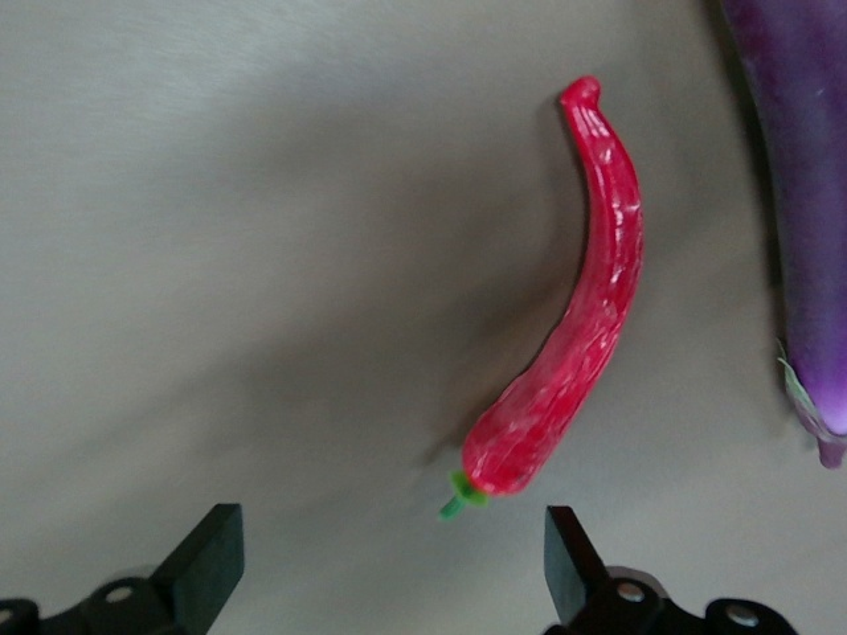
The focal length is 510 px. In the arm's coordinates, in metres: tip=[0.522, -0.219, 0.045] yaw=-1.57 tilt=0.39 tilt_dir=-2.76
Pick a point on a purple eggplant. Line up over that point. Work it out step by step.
Purple eggplant: at (789, 40)
Going straight down, the gripper lands at: (382, 417)
Offset right in the image ≈ 0.126 m
Offset up in the image ≈ 0.136 m
Image right, in the arm's axes = (cos(yaw), sin(yaw)) = (cos(-1.57), sin(-1.57)) = (0.001, -1.000)
Image up, in the arm's axes = (-sin(yaw), cos(yaw)) = (1.000, 0.001)
Move = offset right * image right + offset up * image up = 0.126 * (0.001, -1.000) + 0.136 * (1.000, 0.001) = (0.136, -0.126) m
Goal = tip + move = (0.522, -0.219) + (0.136, -0.126) = (0.658, -0.345) m
Distance to move = sqrt(0.136^2 + (-0.126)^2) = 0.185 m
Lined up before the move (within 0.02 m)? 0.185 >= 0.02, so no
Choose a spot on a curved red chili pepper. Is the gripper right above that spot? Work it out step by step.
Curved red chili pepper: at (516, 435)
Going straight down, the gripper lands at: (382, 417)
Offset right in the image ≈ 0.051 m
Offset up in the image ≈ 0.000 m
Image right, in the arm's axes = (cos(yaw), sin(yaw)) = (cos(-1.57), sin(-1.57)) = (0.001, -1.000)
Image up, in the arm's axes = (-sin(yaw), cos(yaw)) = (1.000, 0.001)
Move = offset right * image right + offset up * image up = 0.051 * (0.001, -1.000) + 0.000 * (1.000, 0.001) = (0.000, -0.051) m
Goal = tip + move = (0.522, -0.219) + (0.000, -0.051) = (0.522, -0.270) m
Distance to move = sqrt(0.000^2 + (-0.051)^2) = 0.051 m
Lined up (within 0.02 m)? 0.051 >= 0.02, so no
